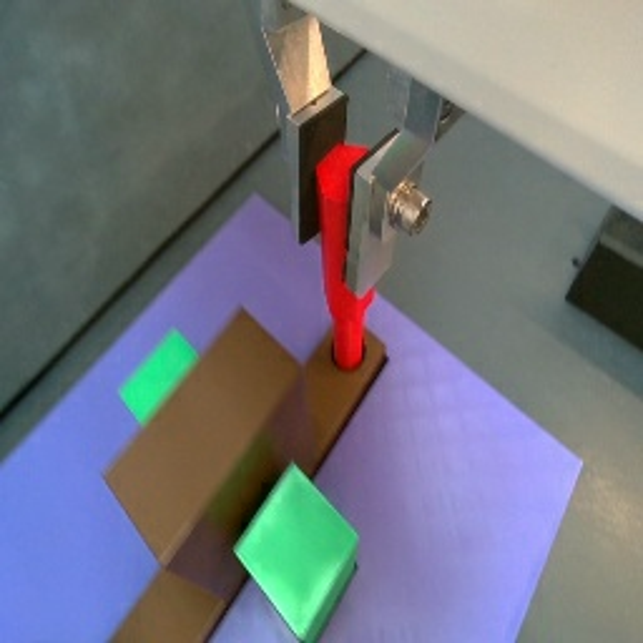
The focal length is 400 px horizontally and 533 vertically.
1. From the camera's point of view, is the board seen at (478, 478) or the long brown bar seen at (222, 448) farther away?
the board
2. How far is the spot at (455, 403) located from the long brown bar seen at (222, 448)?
~13.4 centimeters
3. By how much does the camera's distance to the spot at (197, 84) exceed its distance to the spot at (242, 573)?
~17.2 centimeters
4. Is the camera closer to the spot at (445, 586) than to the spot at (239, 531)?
no
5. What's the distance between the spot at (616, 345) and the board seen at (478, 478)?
~16.4 centimeters
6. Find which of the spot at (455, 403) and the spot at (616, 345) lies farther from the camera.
the spot at (616, 345)
